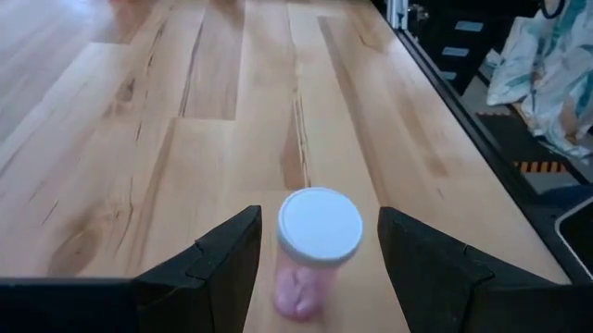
The gap between the jaw tips and the pink medicine bottle at pixel (320, 220) is about 17 millimeters.
